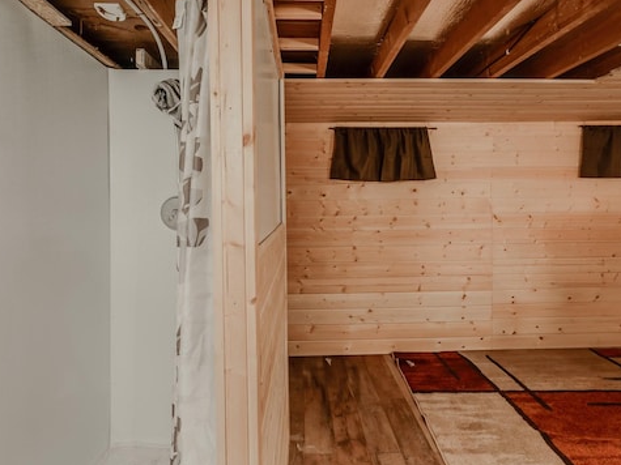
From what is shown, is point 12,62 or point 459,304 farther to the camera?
point 459,304

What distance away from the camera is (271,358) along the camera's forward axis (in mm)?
1475

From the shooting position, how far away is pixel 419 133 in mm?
3753

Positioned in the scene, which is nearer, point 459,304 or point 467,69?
point 467,69

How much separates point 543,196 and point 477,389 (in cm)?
183

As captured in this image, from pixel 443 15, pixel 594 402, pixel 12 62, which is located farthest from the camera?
pixel 594 402

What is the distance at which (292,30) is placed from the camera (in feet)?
7.53

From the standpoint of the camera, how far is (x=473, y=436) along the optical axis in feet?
8.47

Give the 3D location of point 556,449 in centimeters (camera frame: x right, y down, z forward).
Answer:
(132, 117, 243)

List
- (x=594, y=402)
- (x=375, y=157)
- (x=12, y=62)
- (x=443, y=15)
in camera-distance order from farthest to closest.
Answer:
(x=375, y=157) → (x=594, y=402) → (x=443, y=15) → (x=12, y=62)

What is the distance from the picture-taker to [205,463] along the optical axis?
1526 millimetres

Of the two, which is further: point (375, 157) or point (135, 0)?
point (375, 157)

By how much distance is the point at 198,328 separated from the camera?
1514 mm

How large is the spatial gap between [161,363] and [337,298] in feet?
5.47

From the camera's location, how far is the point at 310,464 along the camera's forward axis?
93.1 inches

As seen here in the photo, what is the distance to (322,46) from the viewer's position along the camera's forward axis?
2.30 meters

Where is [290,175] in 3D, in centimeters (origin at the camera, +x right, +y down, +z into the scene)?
(-17, -49, 383)

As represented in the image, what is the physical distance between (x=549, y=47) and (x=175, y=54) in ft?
7.72

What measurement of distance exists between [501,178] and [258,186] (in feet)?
10.7

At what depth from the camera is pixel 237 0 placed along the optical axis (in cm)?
101

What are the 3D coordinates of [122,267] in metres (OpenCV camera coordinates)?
(-1.13, 0.20, 2.70)

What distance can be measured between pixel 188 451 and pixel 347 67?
262 centimetres

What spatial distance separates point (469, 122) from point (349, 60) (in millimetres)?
1382
